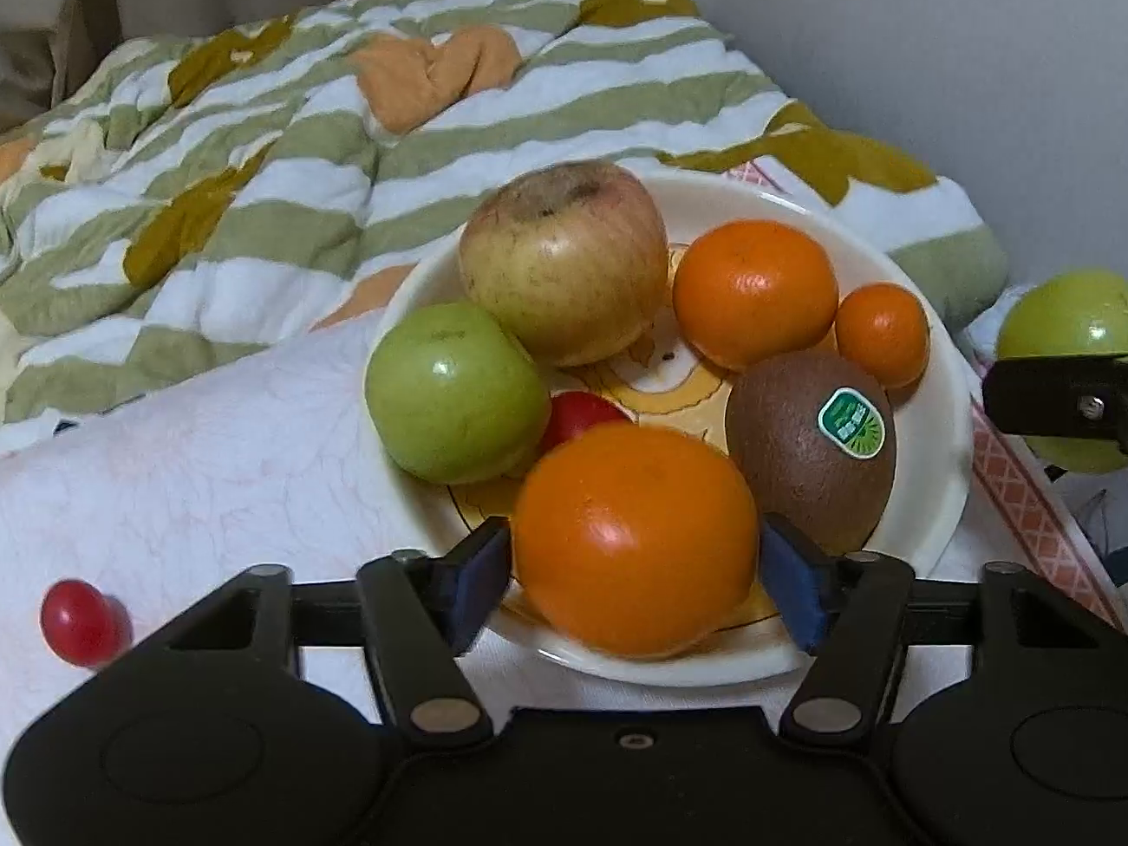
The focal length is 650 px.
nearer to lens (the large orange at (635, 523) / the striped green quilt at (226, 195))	large orange
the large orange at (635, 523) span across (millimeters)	53
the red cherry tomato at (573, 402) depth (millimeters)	197
